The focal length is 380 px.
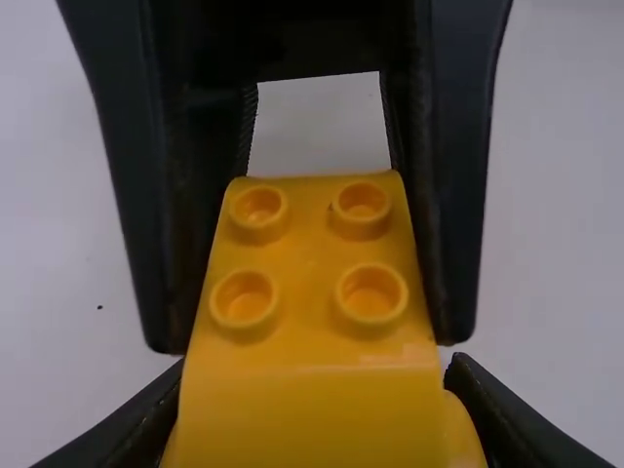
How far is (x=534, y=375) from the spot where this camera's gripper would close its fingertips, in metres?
0.06

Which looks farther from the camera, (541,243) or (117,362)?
(541,243)

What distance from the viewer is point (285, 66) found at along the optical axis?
106 millimetres

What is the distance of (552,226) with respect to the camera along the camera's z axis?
0.443 feet

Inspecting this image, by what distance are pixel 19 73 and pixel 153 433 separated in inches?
9.76

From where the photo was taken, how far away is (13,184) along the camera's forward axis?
0.16 meters

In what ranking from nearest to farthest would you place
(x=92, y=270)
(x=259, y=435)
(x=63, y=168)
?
(x=259, y=435), (x=92, y=270), (x=63, y=168)

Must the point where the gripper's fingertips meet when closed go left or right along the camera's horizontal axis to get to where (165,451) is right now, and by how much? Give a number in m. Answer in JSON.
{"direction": "left", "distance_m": 0.028}

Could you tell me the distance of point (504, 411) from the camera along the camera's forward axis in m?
0.07

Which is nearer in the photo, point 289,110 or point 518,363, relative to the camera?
point 518,363

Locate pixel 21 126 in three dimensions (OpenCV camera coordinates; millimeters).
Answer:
(-147, -55, 185)

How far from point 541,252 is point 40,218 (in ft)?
0.60

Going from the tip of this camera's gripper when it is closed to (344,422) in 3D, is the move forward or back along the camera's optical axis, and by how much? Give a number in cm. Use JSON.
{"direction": "back", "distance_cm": 4.5}

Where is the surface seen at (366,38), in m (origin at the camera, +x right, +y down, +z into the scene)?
(0.012, -0.052, 0.099)

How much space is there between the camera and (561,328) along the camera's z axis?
11.1 centimetres

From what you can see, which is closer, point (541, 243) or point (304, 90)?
point (541, 243)

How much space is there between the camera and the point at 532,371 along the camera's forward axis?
10.4cm

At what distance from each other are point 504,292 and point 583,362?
0.03 meters

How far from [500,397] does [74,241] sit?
14.4 cm

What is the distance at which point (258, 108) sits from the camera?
0.19 meters

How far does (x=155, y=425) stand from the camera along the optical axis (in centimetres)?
6.5

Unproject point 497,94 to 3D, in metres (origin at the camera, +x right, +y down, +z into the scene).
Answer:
(0.088, -0.072, 0.188)

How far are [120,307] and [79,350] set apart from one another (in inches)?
0.63

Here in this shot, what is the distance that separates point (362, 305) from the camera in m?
0.06

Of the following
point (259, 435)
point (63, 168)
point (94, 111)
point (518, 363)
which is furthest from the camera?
point (94, 111)

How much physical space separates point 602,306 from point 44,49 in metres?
0.32

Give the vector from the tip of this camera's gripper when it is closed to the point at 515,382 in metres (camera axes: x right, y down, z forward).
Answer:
(0.052, 0.005, 0.007)
